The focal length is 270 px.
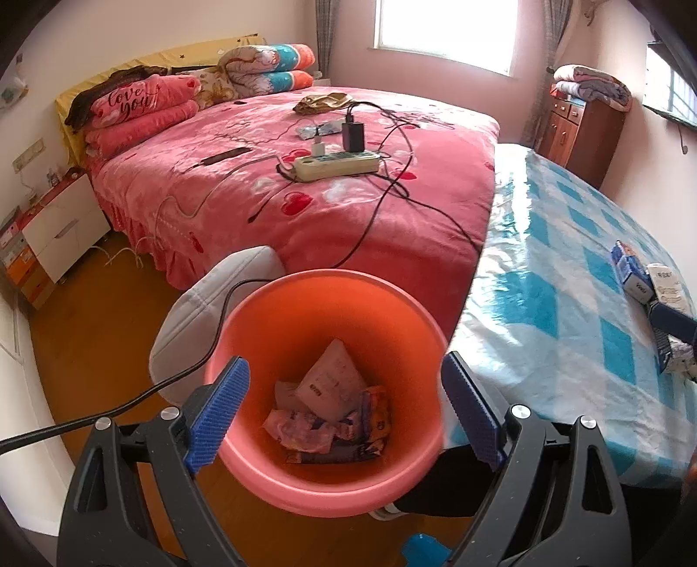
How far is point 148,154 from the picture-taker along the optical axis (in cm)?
73.8

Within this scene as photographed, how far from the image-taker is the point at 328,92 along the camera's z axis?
4.825ft

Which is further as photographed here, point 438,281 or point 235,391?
point 438,281

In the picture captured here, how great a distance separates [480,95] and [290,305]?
279.9 cm

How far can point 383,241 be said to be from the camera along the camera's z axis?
35.3 cm

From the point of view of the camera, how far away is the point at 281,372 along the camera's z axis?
1.146 ft

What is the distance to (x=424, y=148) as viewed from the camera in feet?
2.054

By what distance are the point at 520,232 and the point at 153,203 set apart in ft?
2.642

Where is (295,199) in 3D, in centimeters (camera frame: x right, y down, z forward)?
(-8.2, -14.1, 42.1)

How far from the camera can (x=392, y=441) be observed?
0.316 m

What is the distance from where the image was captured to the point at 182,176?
21.39 inches

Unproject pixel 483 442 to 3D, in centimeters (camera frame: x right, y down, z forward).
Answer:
(4.5, 5.1, 6.6)

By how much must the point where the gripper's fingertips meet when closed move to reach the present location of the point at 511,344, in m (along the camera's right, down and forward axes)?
(0.101, 0.001, 0.004)

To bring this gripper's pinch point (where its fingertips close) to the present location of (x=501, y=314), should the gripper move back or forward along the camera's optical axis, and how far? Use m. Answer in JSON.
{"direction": "forward", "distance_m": 0.026}

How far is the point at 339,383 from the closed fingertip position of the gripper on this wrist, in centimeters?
22.2

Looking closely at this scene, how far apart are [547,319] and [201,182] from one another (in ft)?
2.116

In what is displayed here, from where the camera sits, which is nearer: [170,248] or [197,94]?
[170,248]

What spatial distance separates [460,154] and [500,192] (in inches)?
14.98

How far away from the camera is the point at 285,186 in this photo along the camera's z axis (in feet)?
1.501

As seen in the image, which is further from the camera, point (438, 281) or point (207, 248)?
point (207, 248)

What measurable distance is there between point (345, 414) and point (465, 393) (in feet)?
0.934

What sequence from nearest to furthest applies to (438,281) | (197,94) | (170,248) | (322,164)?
(438,281) → (322,164) → (170,248) → (197,94)

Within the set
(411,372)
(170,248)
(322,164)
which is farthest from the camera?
(170,248)

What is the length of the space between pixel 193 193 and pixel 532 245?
621mm

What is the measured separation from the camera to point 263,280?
1.198 feet

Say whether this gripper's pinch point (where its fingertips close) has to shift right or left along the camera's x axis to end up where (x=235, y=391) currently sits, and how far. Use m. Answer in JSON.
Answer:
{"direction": "left", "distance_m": 0.044}

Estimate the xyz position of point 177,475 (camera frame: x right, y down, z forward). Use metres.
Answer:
(-0.041, 0.047, 0.043)
